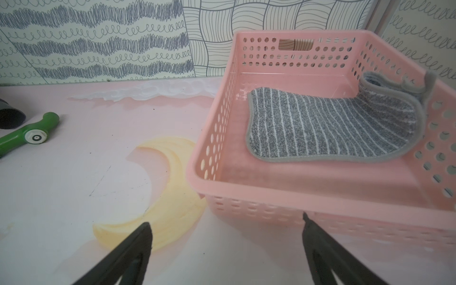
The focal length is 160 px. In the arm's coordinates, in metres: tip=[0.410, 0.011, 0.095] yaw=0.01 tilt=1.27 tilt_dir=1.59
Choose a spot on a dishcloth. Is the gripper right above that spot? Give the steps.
Dishcloth: pixel (368, 128)
Where the gripper would land: (230, 263)
Error right in the image: about 0.195 m
Error up in the image: about 0.138 m
Image right, in the arm's axes = (cos(yaw), sin(yaw)) = (cos(0.01), sin(0.01)) = (1.000, 0.010)
Image up, in the arm's axes = (-sin(yaw), cos(yaw)) = (-0.010, 1.000)
Move = error right * image right + error up * image up = 0.195 * (1.000, 0.010) + 0.138 * (-0.010, 1.000) = (0.194, 0.140) m
New position = tip + move = (0.410, 0.011) + (0.194, 0.140) = (0.604, 0.151) m
Distance to move = sqrt(0.194^2 + 0.140^2) = 0.239 m
Lined up (within 0.02 m)? 0.239 >= 0.02, so no
